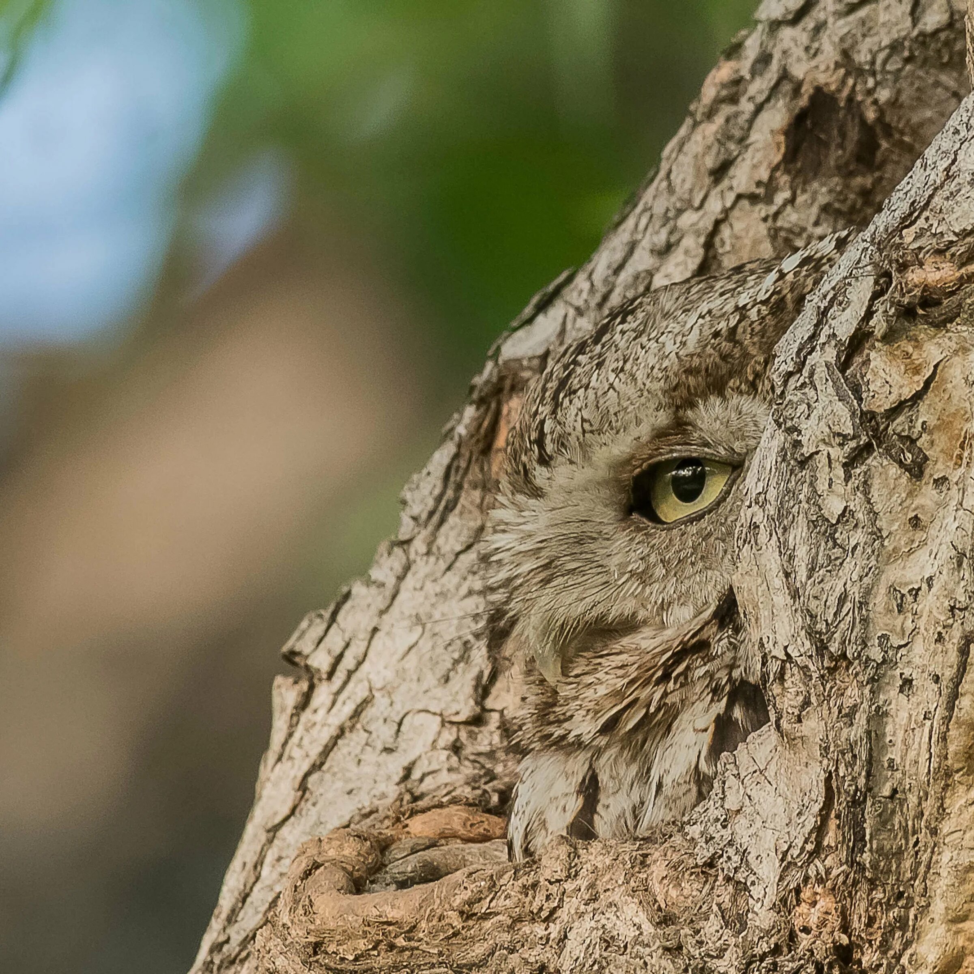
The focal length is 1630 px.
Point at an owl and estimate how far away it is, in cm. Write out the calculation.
Location: (635, 553)
Opposite edges: (582, 835), (694, 280)
Span in pixels = √((694 - 582)² + (835 - 280)²) = 566 px
Real span ≈ 8.5 cm
Depth = focal length × real span / span in pixels = 1630 × 8.5 / 566 = 24.5 cm
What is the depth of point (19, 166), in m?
0.340
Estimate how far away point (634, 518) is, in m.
0.252
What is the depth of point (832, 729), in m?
0.186
